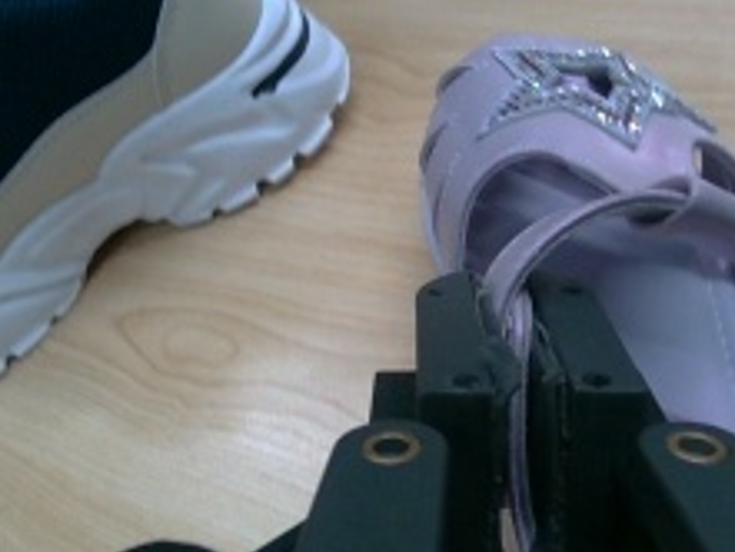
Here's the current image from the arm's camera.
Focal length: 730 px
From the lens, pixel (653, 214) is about 4.3 inches away.
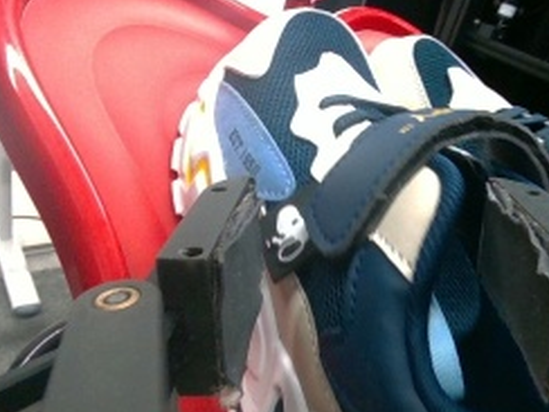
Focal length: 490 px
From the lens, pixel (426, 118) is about 4.5 inches away.
